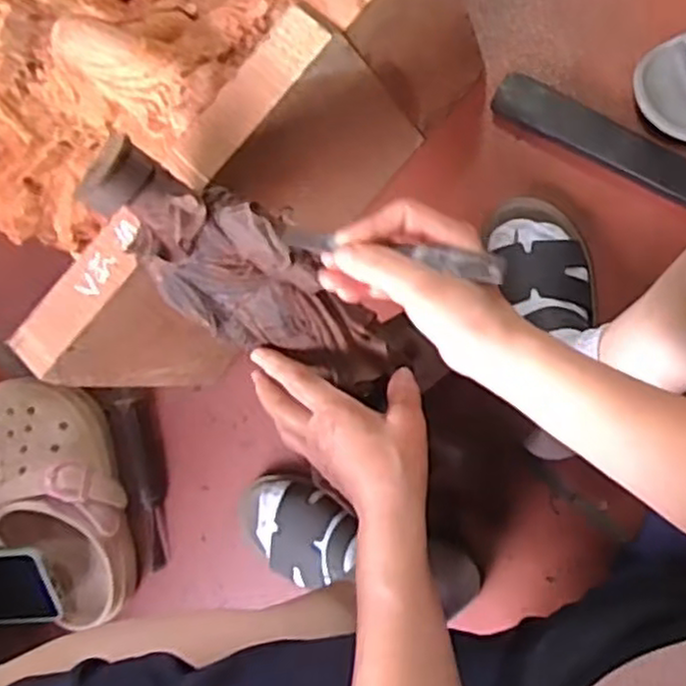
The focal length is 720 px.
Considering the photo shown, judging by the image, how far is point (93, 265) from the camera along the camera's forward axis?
21.47 inches

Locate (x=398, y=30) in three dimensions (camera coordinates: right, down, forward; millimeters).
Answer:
(44, -234, 533)

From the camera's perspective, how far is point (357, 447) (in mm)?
484

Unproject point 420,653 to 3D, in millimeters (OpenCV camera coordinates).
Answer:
(48, 180, 430)

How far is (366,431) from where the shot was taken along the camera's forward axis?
479 millimetres

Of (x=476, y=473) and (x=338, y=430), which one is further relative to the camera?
(x=476, y=473)

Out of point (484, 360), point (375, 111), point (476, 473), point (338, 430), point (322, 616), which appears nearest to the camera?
point (484, 360)

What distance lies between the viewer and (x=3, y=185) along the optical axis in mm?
653

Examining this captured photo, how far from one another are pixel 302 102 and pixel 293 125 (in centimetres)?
1.9

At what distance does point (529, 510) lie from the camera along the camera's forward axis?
2.239 feet

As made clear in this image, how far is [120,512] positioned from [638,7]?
0.697m

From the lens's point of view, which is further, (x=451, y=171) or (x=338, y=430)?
(x=451, y=171)

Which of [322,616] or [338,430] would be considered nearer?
[338,430]

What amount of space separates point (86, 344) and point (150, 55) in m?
0.221

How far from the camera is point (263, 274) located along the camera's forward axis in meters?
0.506

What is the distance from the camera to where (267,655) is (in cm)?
45.8

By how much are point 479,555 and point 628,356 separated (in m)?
0.286

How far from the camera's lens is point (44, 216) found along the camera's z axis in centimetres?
66.8

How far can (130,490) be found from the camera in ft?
2.559

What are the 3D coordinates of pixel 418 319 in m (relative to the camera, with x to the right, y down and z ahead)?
(0.046, -0.014, 0.420)

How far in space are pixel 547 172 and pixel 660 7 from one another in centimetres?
18.6

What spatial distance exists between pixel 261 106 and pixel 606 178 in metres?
0.327

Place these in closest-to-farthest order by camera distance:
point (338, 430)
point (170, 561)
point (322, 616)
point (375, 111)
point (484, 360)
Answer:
point (484, 360)
point (338, 430)
point (322, 616)
point (375, 111)
point (170, 561)
